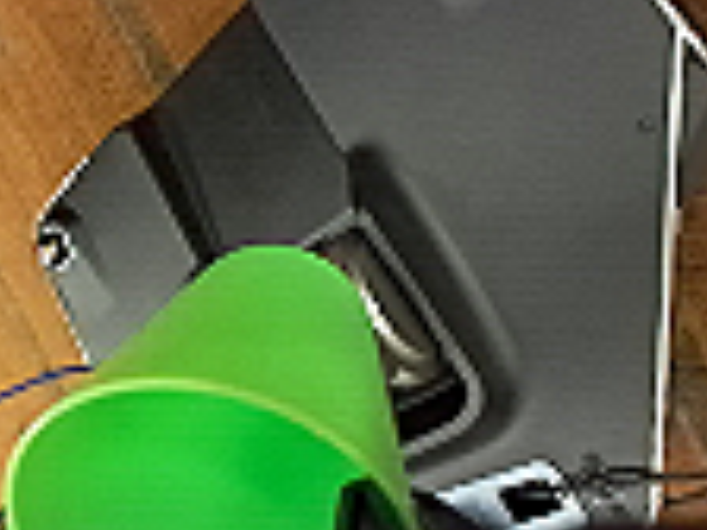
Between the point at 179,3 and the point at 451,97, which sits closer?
the point at 451,97

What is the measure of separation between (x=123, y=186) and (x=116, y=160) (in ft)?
0.09

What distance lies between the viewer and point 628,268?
1.295 feet

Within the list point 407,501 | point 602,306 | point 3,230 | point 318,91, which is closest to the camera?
point 407,501

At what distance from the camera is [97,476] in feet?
0.40

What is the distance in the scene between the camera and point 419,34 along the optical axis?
1.401 ft

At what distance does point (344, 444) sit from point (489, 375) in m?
0.34

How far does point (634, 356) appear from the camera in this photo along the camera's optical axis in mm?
402

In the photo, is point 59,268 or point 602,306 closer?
point 602,306

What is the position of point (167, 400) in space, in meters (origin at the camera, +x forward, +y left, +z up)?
(0.130, 0.043, -0.032)

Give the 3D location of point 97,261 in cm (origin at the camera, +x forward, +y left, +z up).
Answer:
(62.0, 28.9, 0.3)

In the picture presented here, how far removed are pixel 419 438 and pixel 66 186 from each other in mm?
477

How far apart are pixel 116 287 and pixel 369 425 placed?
56.6cm

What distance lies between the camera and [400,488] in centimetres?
10.4

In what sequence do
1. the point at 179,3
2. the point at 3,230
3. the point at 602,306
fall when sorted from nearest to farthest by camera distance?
the point at 602,306 → the point at 179,3 → the point at 3,230

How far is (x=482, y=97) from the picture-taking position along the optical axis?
1.368 feet

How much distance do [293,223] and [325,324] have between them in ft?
1.28

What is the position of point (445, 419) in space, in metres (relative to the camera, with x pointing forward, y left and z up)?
(0.446, -0.068, -0.118)

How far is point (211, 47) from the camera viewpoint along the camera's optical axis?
562mm

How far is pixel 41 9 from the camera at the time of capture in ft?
2.95

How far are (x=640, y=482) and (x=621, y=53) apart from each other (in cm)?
28.6

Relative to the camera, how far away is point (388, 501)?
3.84 inches

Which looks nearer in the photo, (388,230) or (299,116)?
(388,230)
